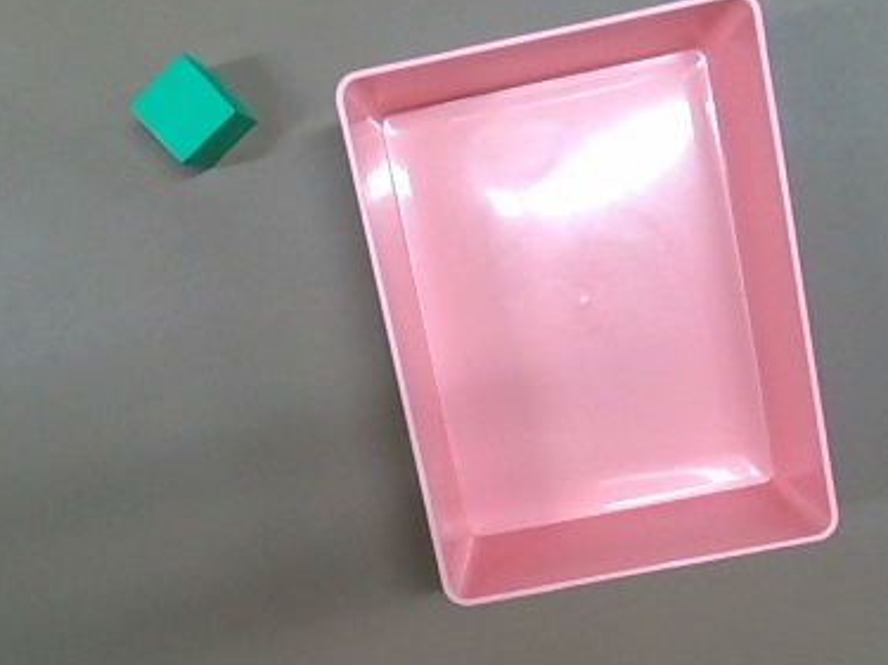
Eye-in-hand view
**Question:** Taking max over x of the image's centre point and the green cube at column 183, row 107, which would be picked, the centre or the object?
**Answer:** the centre

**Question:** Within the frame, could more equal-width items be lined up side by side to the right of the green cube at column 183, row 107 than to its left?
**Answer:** yes

